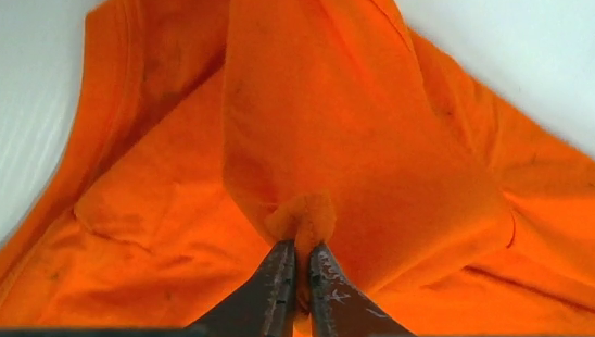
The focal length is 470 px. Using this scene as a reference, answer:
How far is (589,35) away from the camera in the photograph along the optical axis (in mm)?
269

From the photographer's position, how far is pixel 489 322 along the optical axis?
0.320m

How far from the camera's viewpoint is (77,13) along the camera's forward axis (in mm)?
207

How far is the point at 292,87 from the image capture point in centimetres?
19.0

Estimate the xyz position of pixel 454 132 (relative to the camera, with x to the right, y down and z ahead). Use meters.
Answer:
(0.087, -0.020, 0.257)

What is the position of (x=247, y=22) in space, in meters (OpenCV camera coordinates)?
(-0.020, -0.058, 0.188)

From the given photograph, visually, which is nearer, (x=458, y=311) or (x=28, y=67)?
(x=28, y=67)

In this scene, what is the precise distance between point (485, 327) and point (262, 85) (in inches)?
9.75

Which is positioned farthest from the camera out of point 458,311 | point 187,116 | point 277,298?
point 458,311

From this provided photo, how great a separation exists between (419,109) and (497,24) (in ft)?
0.266

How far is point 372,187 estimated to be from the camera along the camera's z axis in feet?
0.675

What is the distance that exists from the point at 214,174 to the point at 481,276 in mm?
189

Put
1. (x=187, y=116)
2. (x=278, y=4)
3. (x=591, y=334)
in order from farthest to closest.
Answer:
(x=591, y=334)
(x=187, y=116)
(x=278, y=4)

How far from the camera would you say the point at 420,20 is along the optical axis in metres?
0.243

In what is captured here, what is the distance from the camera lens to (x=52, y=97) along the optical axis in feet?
0.708

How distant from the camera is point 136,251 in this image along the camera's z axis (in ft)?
0.786

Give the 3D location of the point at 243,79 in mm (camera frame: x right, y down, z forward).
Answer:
(-21, -34, 185)

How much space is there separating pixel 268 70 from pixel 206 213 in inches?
3.59

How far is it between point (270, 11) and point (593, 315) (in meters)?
0.332

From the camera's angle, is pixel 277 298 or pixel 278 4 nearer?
pixel 277 298

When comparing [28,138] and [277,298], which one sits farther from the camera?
[28,138]

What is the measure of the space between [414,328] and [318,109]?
0.186 meters

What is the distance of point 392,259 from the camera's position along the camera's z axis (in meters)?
0.212
